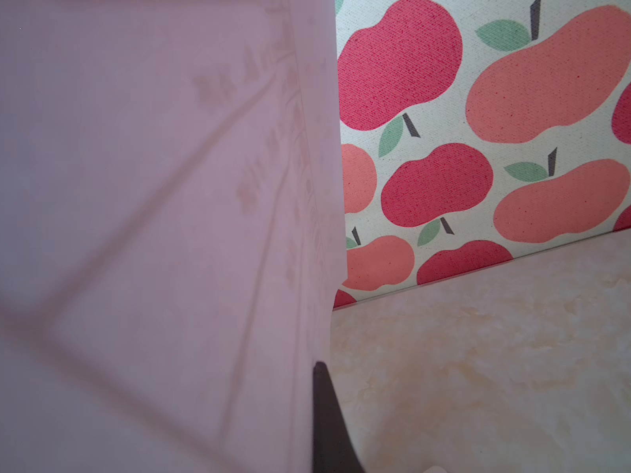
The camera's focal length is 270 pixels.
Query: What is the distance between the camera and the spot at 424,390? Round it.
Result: 0.44m
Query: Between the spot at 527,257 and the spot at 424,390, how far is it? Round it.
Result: 0.30m
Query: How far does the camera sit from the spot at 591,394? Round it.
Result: 0.34m
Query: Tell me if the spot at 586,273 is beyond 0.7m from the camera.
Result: no
